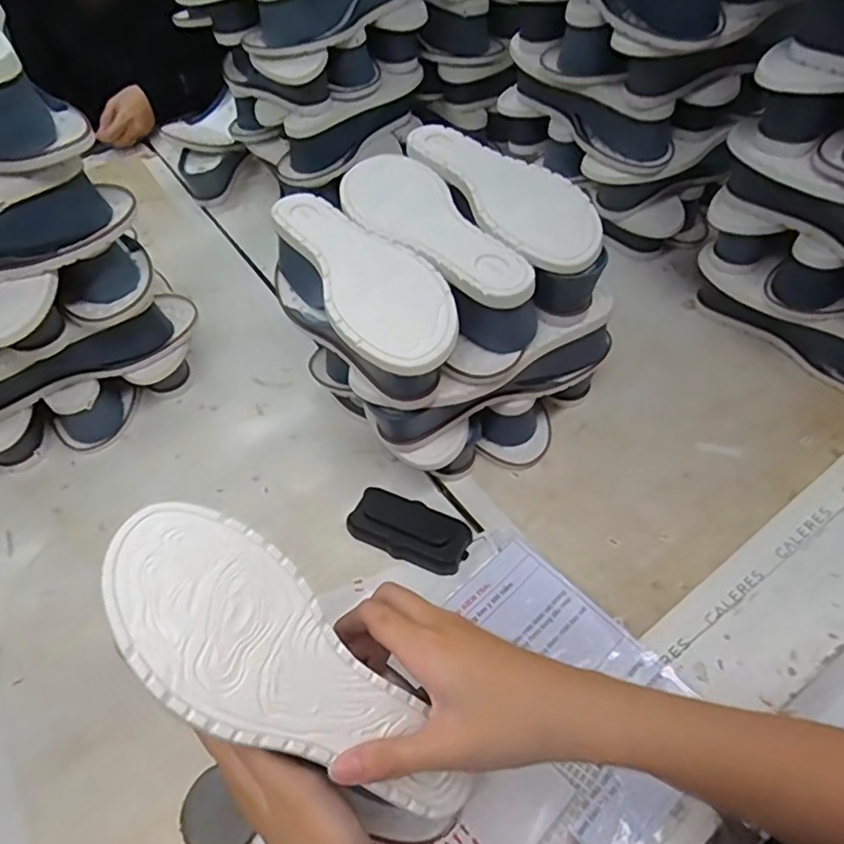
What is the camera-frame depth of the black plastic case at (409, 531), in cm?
53.8
